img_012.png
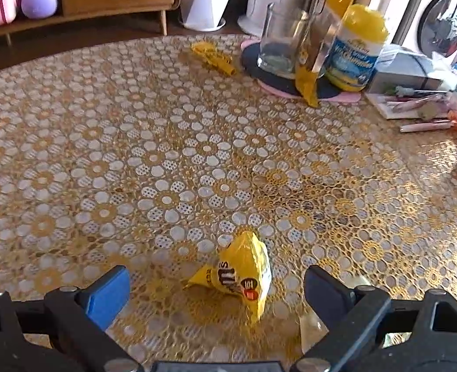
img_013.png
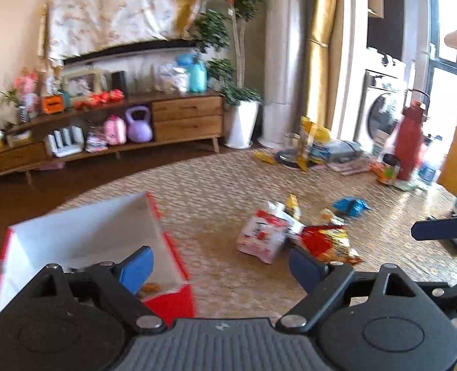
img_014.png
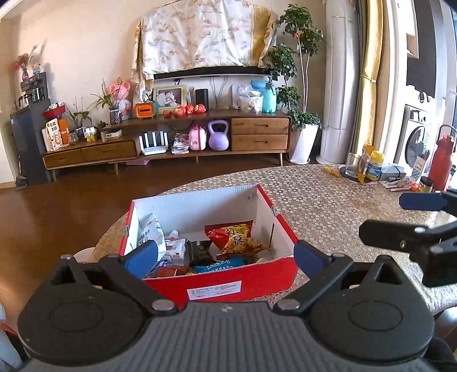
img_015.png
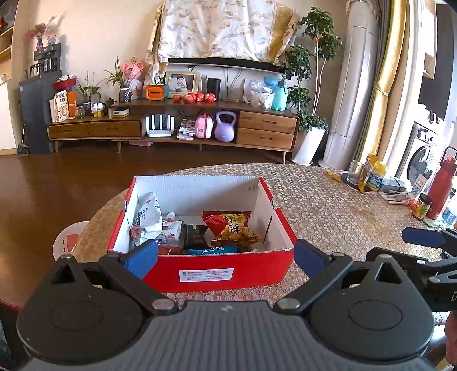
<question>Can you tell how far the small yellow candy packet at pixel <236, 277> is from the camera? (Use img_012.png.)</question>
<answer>Depth: 181 millimetres.</answer>
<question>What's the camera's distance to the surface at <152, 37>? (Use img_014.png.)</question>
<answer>Looks like 1454 millimetres.</answer>
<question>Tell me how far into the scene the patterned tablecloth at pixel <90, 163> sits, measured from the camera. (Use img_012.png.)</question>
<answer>261 millimetres from the camera.</answer>
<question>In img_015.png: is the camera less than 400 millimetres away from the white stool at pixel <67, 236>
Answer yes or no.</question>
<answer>No</answer>
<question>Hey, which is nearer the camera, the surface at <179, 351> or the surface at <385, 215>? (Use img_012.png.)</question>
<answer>Pretty sure it's the surface at <179, 351>.</answer>
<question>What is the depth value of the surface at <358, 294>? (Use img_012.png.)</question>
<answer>102 millimetres or so.</answer>
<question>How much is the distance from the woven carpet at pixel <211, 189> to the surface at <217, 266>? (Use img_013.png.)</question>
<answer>Close to 244 millimetres.</answer>
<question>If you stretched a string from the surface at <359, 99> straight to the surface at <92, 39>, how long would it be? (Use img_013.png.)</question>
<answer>approx 2106 millimetres</answer>
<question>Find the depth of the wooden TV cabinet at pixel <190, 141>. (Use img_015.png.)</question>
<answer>The depth is 1800 millimetres.</answer>
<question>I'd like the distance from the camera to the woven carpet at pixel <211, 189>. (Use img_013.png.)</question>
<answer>616 millimetres from the camera.</answer>
